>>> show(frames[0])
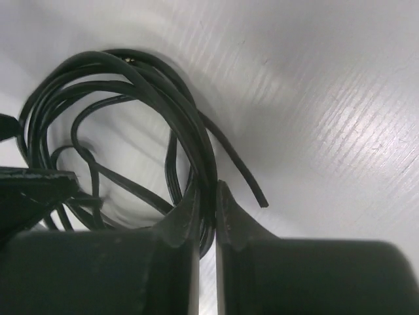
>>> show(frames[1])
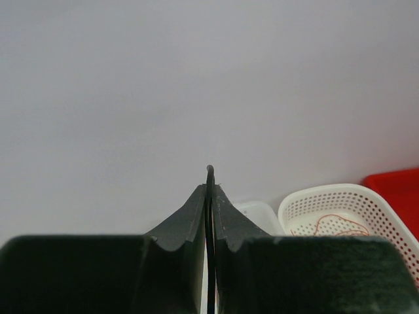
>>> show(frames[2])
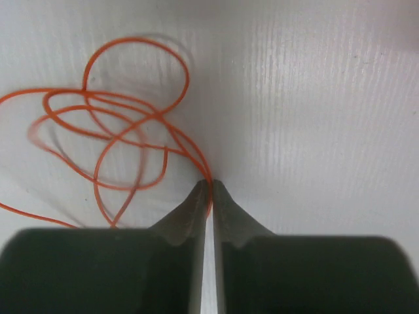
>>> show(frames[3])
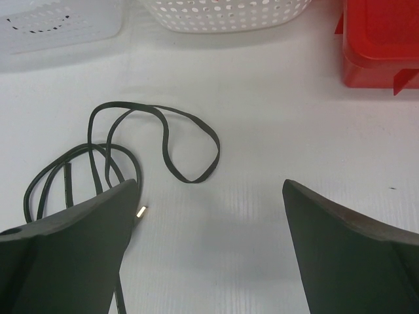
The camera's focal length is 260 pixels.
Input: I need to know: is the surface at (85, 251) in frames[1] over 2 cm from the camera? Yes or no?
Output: yes
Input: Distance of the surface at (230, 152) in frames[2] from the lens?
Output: 14.3 cm
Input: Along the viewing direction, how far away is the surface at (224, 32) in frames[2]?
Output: 11.8 cm
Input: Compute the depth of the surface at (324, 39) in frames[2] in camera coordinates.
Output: 11.8 cm
